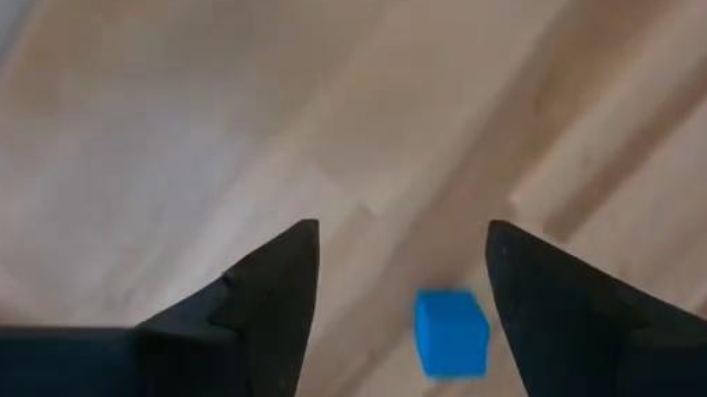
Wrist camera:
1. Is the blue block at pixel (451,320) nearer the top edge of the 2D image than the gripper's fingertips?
no
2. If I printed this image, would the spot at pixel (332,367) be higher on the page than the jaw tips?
no
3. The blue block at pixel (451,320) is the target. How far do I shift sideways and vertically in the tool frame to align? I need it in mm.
right by 29mm, then down by 89mm
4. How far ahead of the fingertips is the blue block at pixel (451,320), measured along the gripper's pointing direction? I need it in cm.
8.1cm
